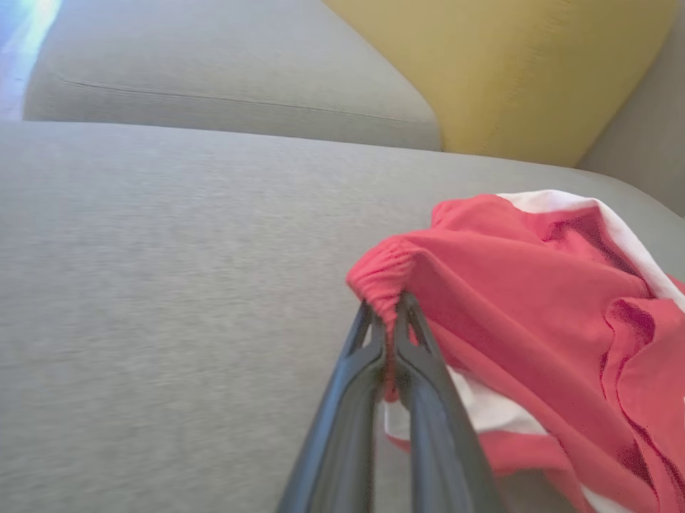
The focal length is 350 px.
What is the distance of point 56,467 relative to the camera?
0.376 ft

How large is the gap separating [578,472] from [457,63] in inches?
25.35

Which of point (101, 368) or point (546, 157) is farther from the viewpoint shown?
point (546, 157)

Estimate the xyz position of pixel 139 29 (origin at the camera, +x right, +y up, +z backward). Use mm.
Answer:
(-250, 281, -462)

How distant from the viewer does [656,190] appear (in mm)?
582

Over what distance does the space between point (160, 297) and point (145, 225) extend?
5.2 centimetres

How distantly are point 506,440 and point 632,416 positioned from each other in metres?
0.093

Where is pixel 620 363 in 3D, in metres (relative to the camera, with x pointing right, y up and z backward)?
(0.149, -0.057, -0.165)

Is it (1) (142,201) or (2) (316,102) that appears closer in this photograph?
(1) (142,201)

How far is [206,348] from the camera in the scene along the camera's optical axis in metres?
0.153

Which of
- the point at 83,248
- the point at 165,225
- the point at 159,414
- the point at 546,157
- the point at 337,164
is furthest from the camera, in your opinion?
the point at 546,157

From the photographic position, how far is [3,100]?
0.936m

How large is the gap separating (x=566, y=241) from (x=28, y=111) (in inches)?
21.42

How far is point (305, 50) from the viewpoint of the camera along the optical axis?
554 millimetres

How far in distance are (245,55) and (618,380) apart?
539 millimetres

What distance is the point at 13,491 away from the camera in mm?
108

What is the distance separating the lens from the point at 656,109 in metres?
0.563

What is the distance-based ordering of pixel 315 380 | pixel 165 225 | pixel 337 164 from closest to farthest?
pixel 315 380, pixel 165 225, pixel 337 164

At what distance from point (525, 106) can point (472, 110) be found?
8.6cm

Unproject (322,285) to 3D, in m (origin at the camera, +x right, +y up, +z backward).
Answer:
(-0.010, -0.016, -0.191)

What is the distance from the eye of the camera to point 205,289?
6.87 inches

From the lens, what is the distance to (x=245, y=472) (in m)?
0.123

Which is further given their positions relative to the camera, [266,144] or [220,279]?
[266,144]
